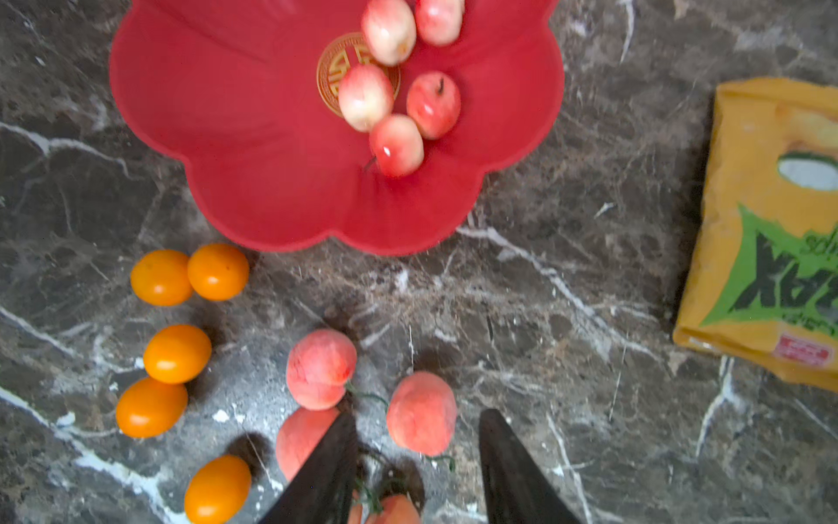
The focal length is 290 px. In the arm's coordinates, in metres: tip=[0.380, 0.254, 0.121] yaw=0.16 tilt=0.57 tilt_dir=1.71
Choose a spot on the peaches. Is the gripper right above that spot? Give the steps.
Peaches: at (321, 367)
Going straight down, the gripper lands at: (417, 357)
Error right in the image ≈ -0.053 m
Error up in the image ≈ 0.002 m
Image right, in the arm's axes = (cos(yaw), sin(yaw)) = (cos(0.16), sin(0.16)) = (0.987, 0.159)
Image up, in the arm's axes = (-sin(yaw), cos(yaw)) = (-0.159, 0.987)
Move = error right × image right + error up × image up = -0.053 × (0.987, 0.159) + 0.002 × (-0.159, 0.987) = (-0.053, -0.006) m
Target = tip + move = (0.380, 0.254) + (-0.053, -0.006) = (0.327, 0.248) m
Length of the move = √((-0.053)² + (-0.006)²) = 0.053 m
Lined up (within 0.02 m)? 0.053 ≥ 0.02, so no
